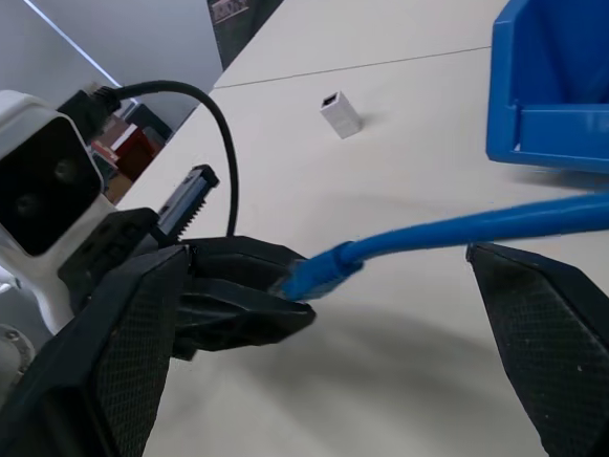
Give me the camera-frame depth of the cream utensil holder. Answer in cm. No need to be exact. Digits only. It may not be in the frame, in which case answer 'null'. null
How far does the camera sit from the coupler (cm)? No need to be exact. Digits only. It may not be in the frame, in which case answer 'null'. 33
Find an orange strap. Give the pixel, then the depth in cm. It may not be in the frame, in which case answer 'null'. null
